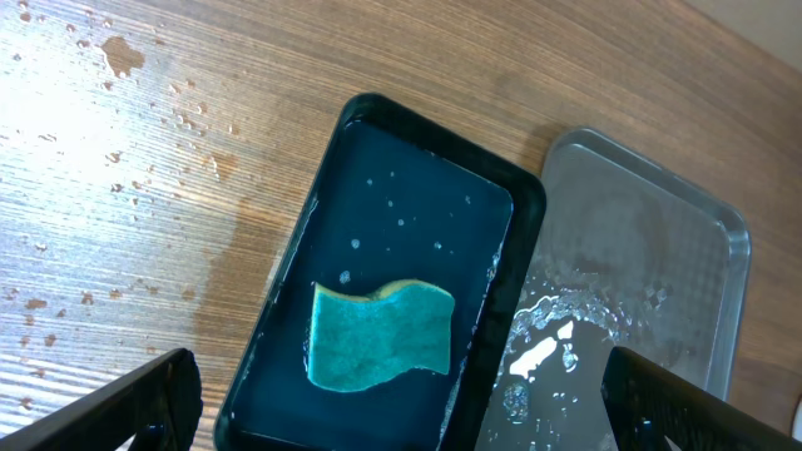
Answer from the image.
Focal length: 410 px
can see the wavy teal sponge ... Yes
